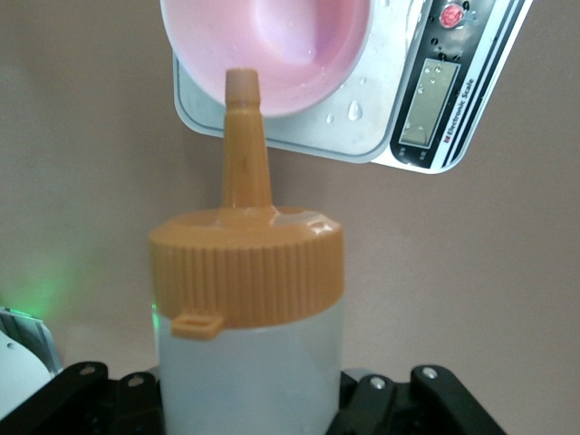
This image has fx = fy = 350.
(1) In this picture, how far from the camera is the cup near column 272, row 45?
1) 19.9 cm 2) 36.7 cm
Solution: 1
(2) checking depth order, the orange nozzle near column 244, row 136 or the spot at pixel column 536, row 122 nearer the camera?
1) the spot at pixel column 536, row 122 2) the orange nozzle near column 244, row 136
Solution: 2
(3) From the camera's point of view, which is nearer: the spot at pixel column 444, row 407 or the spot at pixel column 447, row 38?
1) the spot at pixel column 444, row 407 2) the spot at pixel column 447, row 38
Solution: 1
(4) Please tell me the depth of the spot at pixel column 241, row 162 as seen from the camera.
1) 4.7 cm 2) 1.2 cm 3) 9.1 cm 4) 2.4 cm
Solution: 3
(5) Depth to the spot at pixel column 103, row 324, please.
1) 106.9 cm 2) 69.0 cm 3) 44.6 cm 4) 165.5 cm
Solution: 3
